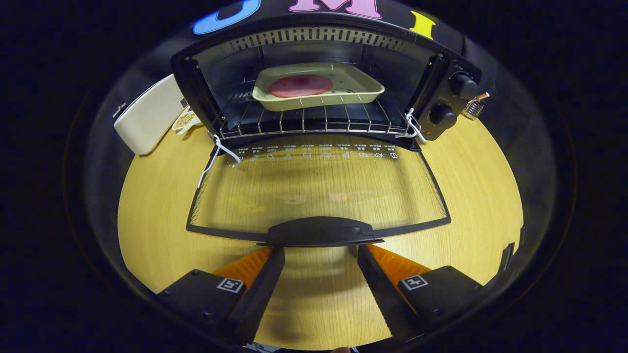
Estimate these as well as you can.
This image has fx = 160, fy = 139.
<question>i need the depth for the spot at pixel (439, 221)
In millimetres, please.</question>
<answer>168</answer>
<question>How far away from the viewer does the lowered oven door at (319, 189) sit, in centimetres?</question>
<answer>19.5</answer>
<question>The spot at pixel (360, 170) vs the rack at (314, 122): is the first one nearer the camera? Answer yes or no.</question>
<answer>no</answer>
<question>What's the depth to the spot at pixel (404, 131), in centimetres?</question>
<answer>17.5</answer>
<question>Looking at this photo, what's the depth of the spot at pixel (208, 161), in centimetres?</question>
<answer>20.4</answer>
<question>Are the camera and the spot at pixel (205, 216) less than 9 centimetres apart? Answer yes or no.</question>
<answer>no</answer>
